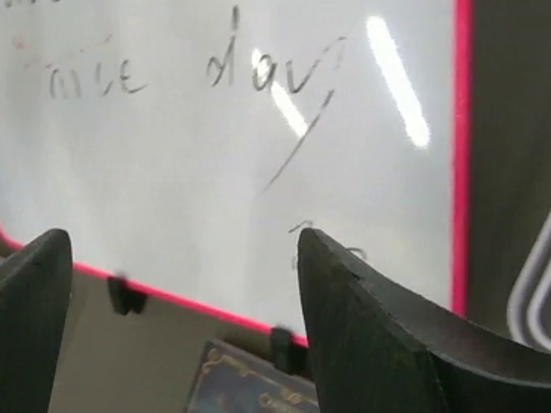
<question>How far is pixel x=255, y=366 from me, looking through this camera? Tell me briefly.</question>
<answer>Maybe 38.2 centimeters.</answer>
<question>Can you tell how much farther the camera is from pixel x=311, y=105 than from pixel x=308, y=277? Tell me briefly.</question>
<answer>I'd say 15.6 centimeters.</answer>
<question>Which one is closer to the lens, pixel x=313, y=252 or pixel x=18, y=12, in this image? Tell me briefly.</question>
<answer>Looks like pixel x=313, y=252.</answer>
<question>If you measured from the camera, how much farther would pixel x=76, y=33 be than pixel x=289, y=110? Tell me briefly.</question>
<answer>Pixel x=76, y=33 sits 6.3 centimeters further back.</answer>
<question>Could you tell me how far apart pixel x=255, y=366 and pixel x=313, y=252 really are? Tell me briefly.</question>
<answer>Around 26.4 centimeters, point to point.</answer>
